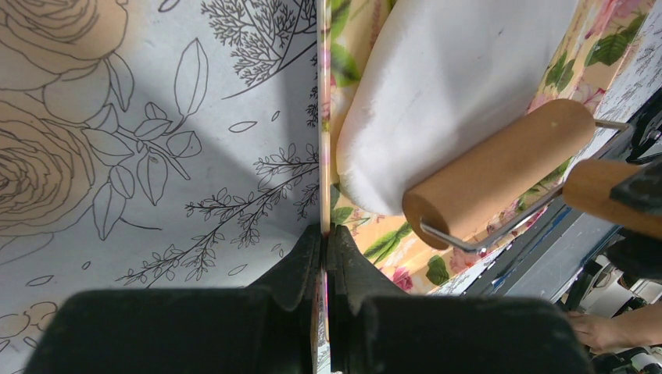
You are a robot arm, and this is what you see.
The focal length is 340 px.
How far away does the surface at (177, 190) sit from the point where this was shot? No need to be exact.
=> Roughly 10 cm.
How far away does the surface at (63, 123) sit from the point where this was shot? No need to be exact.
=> Roughly 8 cm.
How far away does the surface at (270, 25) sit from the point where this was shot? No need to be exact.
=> Roughly 9 cm.
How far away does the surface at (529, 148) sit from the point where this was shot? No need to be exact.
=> Roughly 16 cm.
